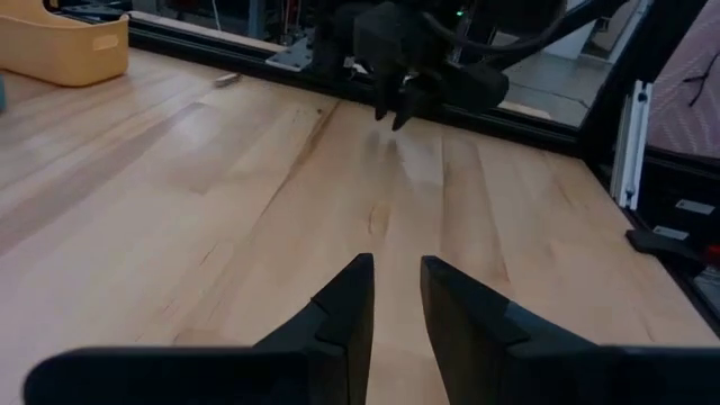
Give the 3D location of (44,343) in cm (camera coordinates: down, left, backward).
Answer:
(6.2, 14.5, -16.4)

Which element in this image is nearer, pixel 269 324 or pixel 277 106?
pixel 269 324

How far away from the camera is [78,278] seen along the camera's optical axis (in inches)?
7.65

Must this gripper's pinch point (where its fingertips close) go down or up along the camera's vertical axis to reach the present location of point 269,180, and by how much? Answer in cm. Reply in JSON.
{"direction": "up", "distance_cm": 4.1}

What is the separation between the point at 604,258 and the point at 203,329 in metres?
0.310

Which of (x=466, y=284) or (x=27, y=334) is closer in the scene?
(x=466, y=284)

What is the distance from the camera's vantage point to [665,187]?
471 millimetres

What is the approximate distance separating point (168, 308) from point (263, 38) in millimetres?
2851

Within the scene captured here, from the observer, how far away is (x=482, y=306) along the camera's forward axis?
71mm

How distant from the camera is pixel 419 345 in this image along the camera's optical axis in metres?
0.201

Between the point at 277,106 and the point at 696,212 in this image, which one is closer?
the point at 277,106

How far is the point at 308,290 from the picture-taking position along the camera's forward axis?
0.217 metres

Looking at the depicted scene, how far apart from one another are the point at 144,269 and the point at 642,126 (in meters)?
0.503

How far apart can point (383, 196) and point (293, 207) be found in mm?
80

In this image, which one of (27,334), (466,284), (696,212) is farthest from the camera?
(696,212)

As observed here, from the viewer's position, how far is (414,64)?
1.034 feet

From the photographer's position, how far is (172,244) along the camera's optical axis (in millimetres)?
226

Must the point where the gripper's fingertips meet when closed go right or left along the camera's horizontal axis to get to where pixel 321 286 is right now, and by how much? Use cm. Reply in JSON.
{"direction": "left", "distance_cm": 3.5}

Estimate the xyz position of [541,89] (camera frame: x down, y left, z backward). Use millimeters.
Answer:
(-1153, -1760, -3559)

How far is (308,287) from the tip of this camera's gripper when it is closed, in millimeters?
122

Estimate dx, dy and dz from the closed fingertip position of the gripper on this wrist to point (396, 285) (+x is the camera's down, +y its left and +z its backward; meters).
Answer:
(0.031, -0.012, -0.125)

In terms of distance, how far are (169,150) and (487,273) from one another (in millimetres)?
277

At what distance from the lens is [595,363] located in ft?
0.125

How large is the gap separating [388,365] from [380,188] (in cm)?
16.9

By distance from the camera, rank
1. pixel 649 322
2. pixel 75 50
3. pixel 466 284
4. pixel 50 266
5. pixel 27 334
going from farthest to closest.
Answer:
1. pixel 75 50
2. pixel 649 322
3. pixel 50 266
4. pixel 27 334
5. pixel 466 284

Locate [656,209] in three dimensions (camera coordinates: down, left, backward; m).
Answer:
(0.004, -0.394, -0.483)

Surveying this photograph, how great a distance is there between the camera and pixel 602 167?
44.6 cm
